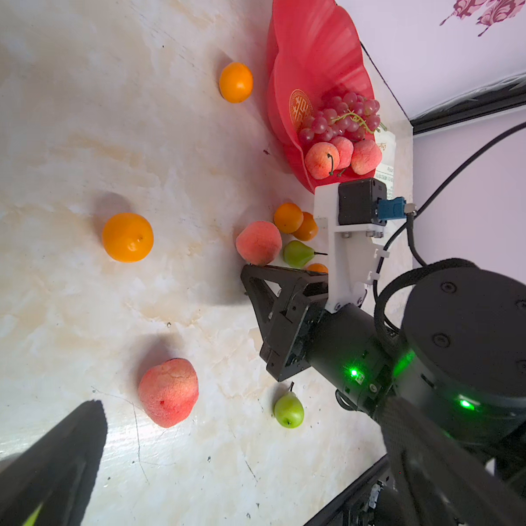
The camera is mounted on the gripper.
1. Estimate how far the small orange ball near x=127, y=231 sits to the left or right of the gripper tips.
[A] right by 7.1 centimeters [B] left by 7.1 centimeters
B
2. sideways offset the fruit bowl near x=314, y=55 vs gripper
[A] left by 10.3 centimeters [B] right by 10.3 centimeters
B
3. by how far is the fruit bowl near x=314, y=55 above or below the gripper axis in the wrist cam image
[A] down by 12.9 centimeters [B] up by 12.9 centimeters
B
